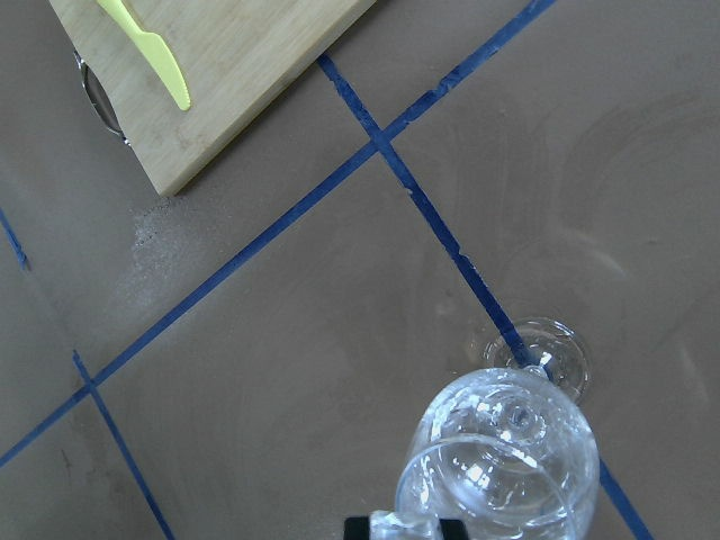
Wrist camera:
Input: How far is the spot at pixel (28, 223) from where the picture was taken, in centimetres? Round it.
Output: 56 cm
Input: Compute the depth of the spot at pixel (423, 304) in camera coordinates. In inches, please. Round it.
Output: 15 in
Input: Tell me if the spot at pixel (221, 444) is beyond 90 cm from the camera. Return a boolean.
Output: False
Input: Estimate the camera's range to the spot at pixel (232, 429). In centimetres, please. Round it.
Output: 47 cm
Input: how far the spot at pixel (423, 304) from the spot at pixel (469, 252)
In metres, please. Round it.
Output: 0.05 m
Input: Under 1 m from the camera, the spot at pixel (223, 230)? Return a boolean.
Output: True
